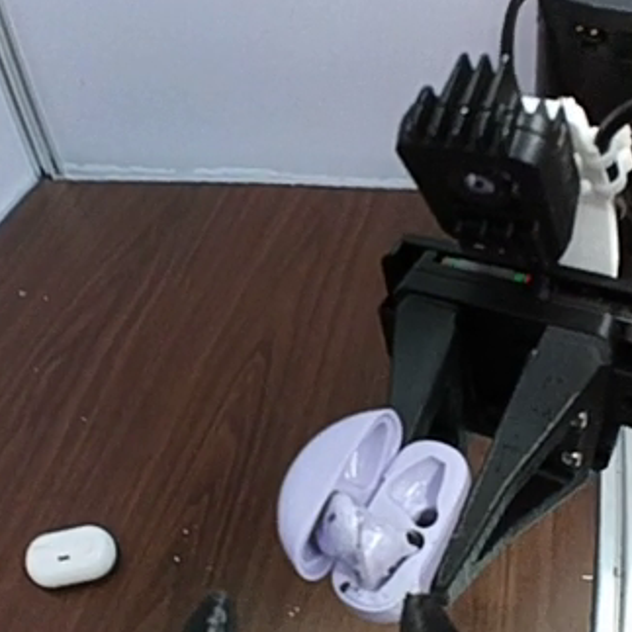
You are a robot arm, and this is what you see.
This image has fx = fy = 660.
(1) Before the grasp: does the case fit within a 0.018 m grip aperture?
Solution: no
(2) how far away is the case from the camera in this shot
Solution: about 0.155 m
